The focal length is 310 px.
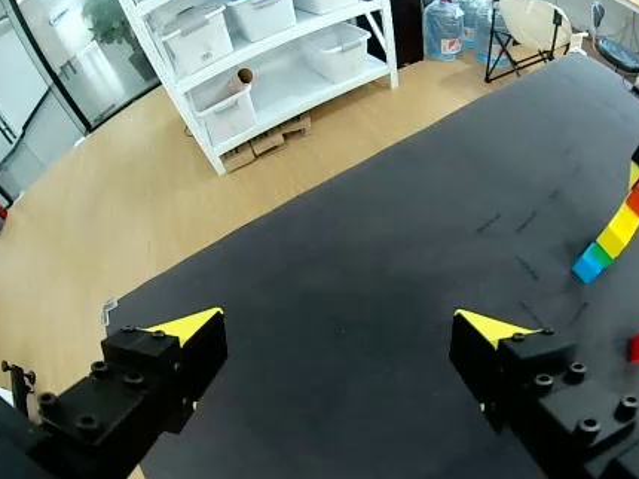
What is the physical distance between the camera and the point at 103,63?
202.2cm

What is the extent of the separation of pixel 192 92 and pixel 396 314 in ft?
4.992

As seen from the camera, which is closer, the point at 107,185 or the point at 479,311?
the point at 479,311

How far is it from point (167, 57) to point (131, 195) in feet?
3.110

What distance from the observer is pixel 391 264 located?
0.351m

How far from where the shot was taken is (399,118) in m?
1.529

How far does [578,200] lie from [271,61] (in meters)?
1.842

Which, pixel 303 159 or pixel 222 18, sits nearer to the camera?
pixel 222 18

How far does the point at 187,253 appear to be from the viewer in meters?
1.378

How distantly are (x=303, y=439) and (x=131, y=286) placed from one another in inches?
55.26

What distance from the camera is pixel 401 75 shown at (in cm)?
171.9

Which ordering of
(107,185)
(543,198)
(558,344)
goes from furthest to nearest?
(107,185) → (543,198) → (558,344)

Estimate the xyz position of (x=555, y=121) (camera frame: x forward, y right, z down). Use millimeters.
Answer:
(397, 406, -191)

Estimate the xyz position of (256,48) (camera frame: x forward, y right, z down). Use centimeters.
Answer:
(114.9, -28.6, -81.2)

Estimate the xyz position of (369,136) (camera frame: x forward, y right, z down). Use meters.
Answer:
(1.505, 0.250, -0.519)

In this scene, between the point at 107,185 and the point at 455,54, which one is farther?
the point at 107,185

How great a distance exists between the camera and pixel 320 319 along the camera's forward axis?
33.8 centimetres

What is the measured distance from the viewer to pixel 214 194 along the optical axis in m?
1.529

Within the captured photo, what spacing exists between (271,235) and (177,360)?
33.2cm

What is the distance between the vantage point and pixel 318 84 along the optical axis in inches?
61.01

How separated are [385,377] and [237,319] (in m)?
0.182

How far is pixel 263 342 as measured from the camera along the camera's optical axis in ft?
1.107

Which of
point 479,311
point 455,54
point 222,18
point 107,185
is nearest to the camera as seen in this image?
point 479,311
